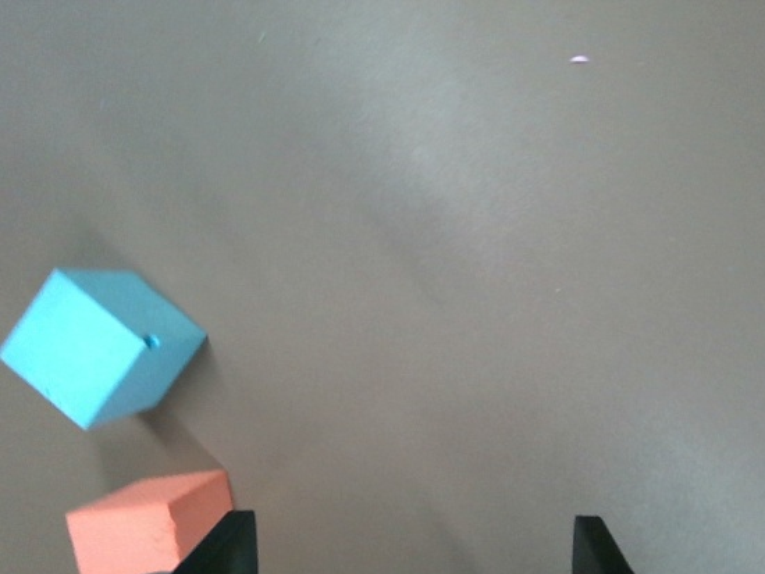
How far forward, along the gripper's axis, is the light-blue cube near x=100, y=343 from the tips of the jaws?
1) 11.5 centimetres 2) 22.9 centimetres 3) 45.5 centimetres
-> 1)
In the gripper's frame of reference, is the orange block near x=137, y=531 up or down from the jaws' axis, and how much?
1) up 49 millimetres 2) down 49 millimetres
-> 2)
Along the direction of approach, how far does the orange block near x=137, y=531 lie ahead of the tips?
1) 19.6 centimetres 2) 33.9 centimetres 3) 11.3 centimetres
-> 3)
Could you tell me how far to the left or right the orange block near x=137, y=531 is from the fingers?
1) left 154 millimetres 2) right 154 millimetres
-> 1)
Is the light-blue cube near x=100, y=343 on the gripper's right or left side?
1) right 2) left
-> 2)
